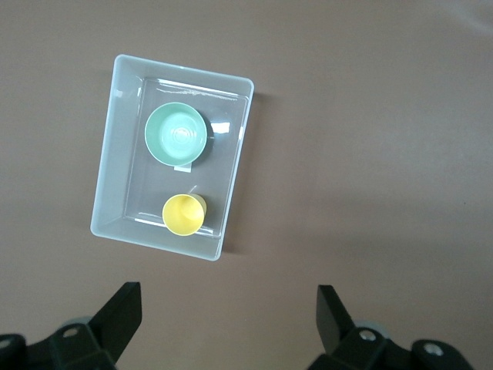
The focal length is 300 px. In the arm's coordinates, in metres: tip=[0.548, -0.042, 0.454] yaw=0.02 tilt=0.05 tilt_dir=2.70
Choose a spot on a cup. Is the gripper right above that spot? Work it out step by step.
Cup: pixel (183, 211)
Spot straight below the gripper: (253, 203)
Offset right in the image ≈ -0.133 m
Offset up in the image ≈ -0.008 m
Image right, in the arm's axes = (cos(yaw), sin(yaw)) = (cos(0.02), sin(0.02)) = (1.000, 0.020)
Image up, in the arm's axes = (-sin(yaw), cos(yaw)) = (-0.020, 1.000)
Move = offset right * image right + offset up * image up = -0.133 * (1.000, 0.020) + (-0.008) * (-0.020, 1.000) = (-0.133, -0.011) m
Target = tip + move = (0.548, -0.042) + (-0.133, -0.011) = (0.415, -0.053) m
Distance to move = sqrt((-0.133)^2 + (-0.011)^2) = 0.133 m
Lined up (within 0.02 m)? 0.133 >= 0.02, so no
